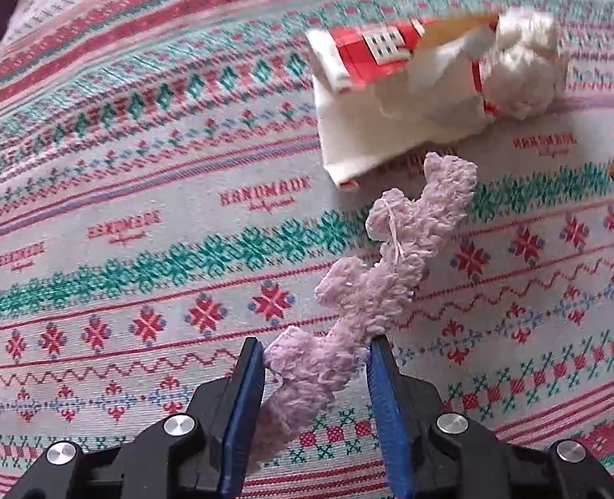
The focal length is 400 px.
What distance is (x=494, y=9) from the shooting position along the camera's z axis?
19.0cm

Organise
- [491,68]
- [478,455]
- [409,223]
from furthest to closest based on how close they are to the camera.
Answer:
[491,68], [409,223], [478,455]

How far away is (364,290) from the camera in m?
0.12

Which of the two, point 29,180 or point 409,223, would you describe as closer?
point 409,223

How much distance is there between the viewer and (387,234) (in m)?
0.12

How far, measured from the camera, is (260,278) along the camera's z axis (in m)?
0.16

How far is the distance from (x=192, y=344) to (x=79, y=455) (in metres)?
0.09

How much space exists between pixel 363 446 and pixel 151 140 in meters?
0.17

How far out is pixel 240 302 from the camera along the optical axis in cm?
15.9

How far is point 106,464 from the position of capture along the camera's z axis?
2.72 inches

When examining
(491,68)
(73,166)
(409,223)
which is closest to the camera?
(409,223)

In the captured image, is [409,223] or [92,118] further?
[92,118]

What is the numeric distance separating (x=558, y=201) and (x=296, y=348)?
0.446 feet

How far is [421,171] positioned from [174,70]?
0.459ft

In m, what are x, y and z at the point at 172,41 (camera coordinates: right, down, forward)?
(-0.079, -0.121, 0.201)

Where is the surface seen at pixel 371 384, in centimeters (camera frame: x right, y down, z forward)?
(1.8, 3.8, 10.7)

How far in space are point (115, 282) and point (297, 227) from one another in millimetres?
87

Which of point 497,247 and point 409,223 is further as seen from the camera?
point 497,247

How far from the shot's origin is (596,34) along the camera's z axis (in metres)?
0.18

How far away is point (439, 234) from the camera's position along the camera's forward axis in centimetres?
11.9

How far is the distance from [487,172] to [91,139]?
20.2 cm

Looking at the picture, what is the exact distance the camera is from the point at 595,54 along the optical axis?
177mm

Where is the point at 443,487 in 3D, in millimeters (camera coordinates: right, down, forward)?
(25, 45, 62)
